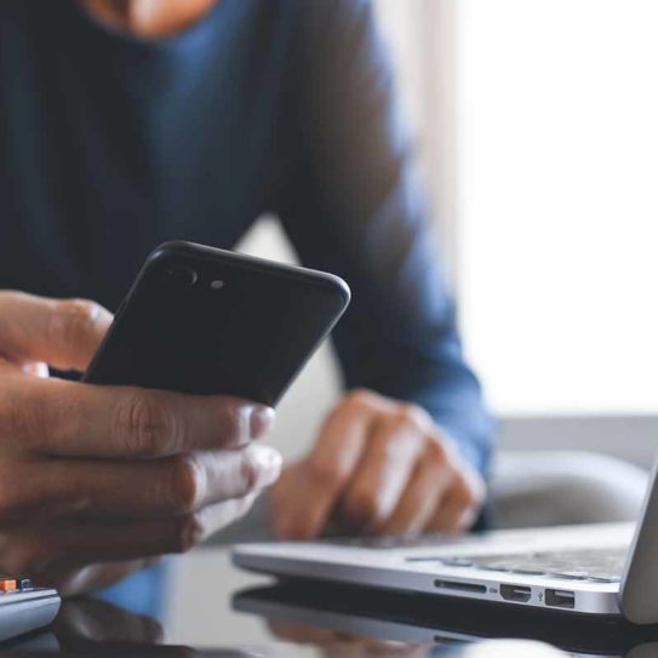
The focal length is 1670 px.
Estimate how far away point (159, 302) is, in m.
0.579
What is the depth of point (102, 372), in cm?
61.2
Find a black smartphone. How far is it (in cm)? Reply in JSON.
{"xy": [217, 324], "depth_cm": 60.2}
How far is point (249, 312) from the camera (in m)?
0.600
